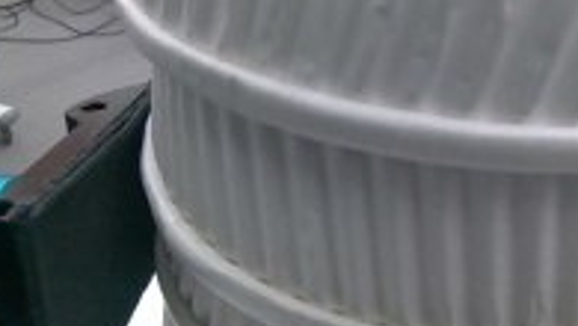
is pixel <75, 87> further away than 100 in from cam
No.
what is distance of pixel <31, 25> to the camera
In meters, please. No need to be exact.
Around 2.36 m.
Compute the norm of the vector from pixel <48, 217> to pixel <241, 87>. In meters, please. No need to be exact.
Estimated: 0.03 m.
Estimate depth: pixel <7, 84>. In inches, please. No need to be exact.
It's roughly 78 in from the lens.
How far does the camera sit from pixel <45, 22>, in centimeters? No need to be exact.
Estimated at 238 cm.
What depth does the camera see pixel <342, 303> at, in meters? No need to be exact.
About 0.05 m from the camera.
